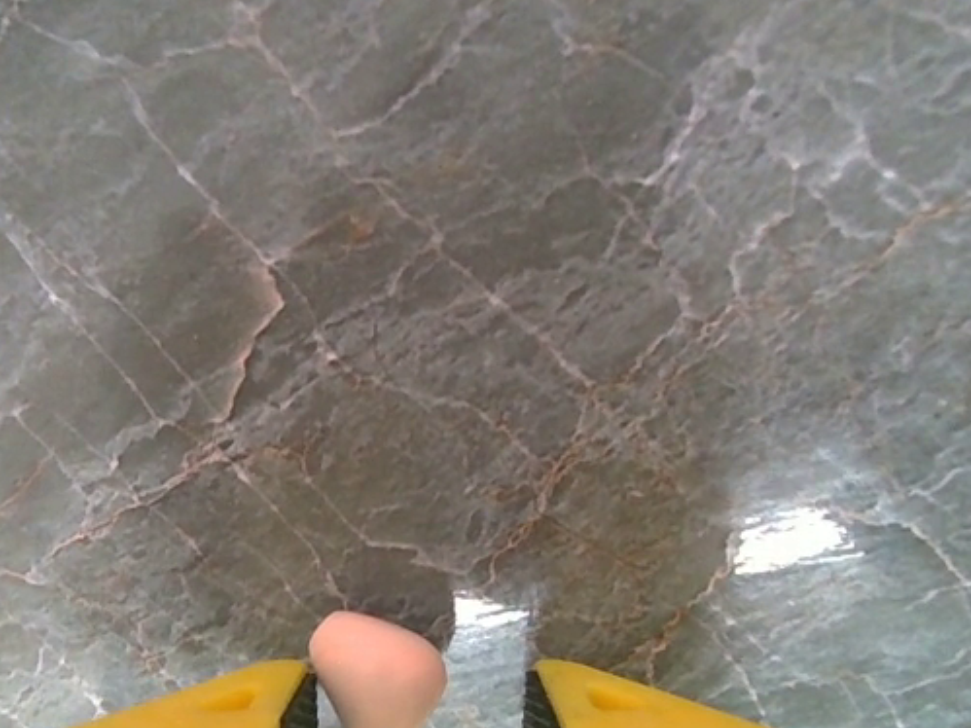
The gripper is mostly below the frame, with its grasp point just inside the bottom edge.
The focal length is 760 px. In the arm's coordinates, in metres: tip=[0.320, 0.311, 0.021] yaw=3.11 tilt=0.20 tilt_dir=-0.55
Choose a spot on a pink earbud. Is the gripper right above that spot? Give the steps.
Pink earbud: pixel (372, 688)
Going straight down, the gripper lands at: (421, 694)
Gap right in the picture ~ -0.005 m
Gap up in the picture ~ 0.002 m
Picture right, in the arm's axes = (cos(yaw), sin(yaw)) = (cos(3.11), sin(3.11)) = (-1.000, 0.032)
Picture up, in the arm's axes = (-sin(yaw), cos(yaw)) = (-0.032, -1.000)
Move = gap right * picture right + gap up * picture up = -0.005 * (-1.000, 0.032) + 0.002 * (-0.032, -1.000) = (0.005, -0.002) m
Target = tip + move = (0.320, 0.311) + (0.005, -0.002) = (0.325, 0.309) m
Length of the move = sqrt(0.005**2 + (-0.002)**2) = 0.005 m
Lined up (within 0.02 m)? 0.005 < 0.02, so yes
